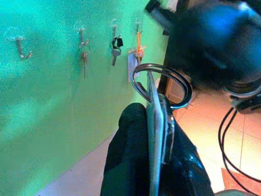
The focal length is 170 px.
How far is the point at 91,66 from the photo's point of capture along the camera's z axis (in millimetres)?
328

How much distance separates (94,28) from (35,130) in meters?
0.20

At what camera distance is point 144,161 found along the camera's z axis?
0.06m

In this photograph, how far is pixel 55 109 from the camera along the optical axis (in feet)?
0.97

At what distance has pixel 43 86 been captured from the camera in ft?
0.85

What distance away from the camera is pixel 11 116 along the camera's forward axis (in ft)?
0.78

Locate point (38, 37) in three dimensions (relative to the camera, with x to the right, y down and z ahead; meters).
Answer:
(-0.126, -0.084, 0.224)

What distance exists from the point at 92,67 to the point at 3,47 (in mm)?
155

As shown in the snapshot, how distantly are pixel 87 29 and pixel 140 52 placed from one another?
19.9 centimetres

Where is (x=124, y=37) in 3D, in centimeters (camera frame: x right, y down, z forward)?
(-1.5, -14.2, 37.6)

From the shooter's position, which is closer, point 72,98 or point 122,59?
point 72,98

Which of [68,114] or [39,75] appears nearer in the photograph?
[39,75]

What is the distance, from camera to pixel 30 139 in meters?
0.28

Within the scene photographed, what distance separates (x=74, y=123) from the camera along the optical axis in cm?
35.5

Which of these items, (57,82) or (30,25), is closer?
(30,25)

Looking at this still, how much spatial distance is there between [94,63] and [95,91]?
66 mm

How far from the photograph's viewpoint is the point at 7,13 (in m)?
0.19
